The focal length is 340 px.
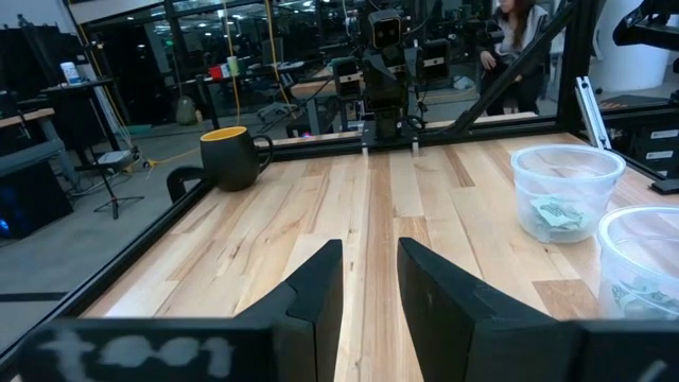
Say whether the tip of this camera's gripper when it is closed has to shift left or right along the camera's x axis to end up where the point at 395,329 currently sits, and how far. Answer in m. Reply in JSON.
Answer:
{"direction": "right", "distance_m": 0.037}

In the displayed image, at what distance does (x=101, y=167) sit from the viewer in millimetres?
3330

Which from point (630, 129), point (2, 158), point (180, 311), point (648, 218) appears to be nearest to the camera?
point (648, 218)

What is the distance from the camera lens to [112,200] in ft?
9.48

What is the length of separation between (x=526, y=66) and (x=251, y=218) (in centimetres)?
59.0

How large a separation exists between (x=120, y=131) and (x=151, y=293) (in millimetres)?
4154

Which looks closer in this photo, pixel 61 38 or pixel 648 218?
pixel 648 218

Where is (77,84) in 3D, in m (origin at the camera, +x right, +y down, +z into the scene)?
(-2.417, -1.007, 3.107)

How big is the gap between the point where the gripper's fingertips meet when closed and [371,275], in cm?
27.9

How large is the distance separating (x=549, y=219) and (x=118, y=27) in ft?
16.55

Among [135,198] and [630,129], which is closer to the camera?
[630,129]

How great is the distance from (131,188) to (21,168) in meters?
0.82

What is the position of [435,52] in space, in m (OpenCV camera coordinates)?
(0.148, -0.225, 0.543)

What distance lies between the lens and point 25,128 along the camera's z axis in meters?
2.77

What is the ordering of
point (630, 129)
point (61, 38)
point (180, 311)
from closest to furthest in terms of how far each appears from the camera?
point (180, 311) → point (630, 129) → point (61, 38)

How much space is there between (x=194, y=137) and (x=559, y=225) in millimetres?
4470

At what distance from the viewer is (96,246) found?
2310 millimetres

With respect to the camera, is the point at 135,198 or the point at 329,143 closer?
the point at 329,143

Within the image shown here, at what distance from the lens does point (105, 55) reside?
3.89m

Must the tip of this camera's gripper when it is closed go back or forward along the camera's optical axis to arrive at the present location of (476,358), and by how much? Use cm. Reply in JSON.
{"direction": "back", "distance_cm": 5.1}

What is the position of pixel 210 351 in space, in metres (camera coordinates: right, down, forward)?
(-0.014, 0.016, 0.036)

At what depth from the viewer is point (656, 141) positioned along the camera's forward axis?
0.68m

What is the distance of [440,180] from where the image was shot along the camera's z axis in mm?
571

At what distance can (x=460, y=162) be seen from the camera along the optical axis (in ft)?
2.07

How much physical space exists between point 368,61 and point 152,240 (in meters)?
0.43

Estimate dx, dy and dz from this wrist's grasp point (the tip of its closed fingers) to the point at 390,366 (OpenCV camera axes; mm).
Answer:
(29, 118, 164)

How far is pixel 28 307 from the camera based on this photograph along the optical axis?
5.908 ft
